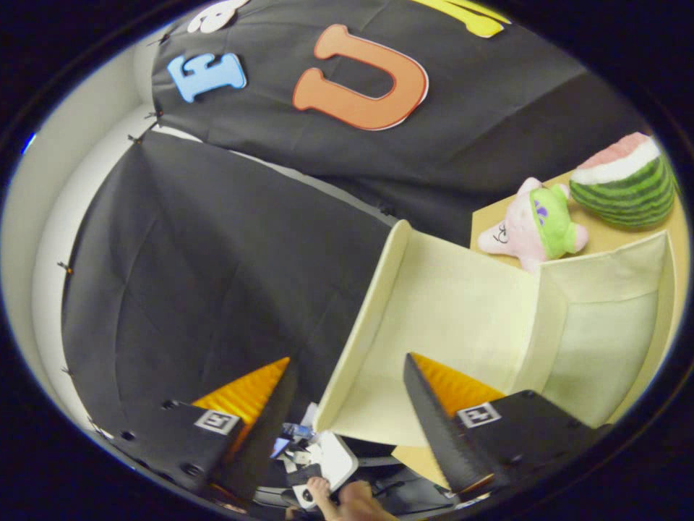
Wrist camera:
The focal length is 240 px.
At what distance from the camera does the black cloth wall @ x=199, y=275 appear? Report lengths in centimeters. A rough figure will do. Roughly 67 cm from the viewpoint.
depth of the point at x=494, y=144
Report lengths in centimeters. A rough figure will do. Looks like 43 cm.
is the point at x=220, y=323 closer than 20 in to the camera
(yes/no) no
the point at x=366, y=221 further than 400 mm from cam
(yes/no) yes
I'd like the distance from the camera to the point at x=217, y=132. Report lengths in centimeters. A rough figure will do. Estimated at 71 cm.
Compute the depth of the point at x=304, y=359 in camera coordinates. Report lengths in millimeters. About 753 mm.
